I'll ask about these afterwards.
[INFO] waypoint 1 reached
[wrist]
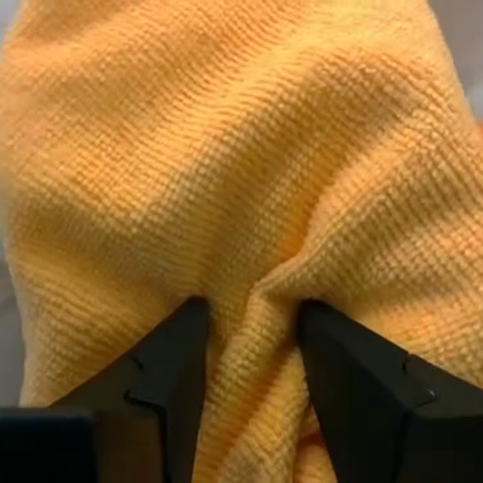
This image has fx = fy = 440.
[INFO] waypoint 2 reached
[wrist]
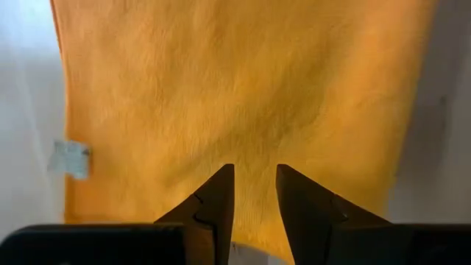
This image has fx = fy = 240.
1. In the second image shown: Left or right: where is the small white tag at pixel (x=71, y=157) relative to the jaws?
It's left for the small white tag at pixel (x=71, y=157).
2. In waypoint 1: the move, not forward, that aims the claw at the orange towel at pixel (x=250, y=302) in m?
Move the gripper 0.003 m left and 0.008 m up.
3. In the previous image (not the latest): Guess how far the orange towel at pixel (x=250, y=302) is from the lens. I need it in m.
It's about 0.103 m away.
